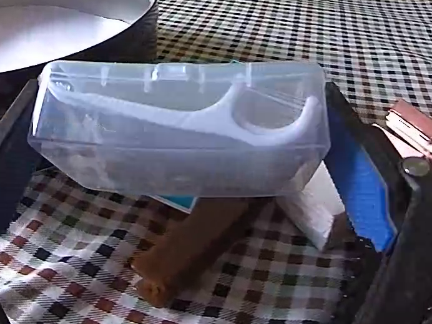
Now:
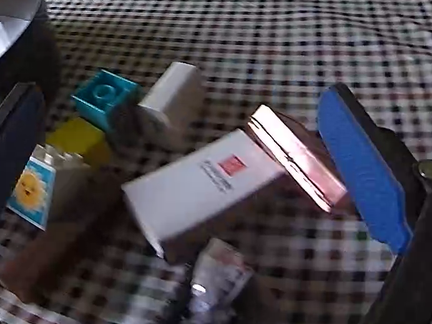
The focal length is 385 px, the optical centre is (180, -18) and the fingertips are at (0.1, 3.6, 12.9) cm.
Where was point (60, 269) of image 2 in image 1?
[204, 263]
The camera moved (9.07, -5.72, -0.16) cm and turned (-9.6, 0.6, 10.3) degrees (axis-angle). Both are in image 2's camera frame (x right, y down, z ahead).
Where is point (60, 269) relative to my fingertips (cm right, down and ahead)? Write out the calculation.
In image 1: (204, 263)
Lens distortion: too large to triangulate
Depth by eye ≈ 15.0 cm
Right of the camera ≈ -6.2 cm
Down from the camera ≈ 14.8 cm
Offset = (right, down, depth) − fingertips = (-6.2, 14.8, 15.0) − (0.1, 3.6, 12.9) = (-6.3, 11.2, 2.1) cm
Would closing now pinch that exact spot? no
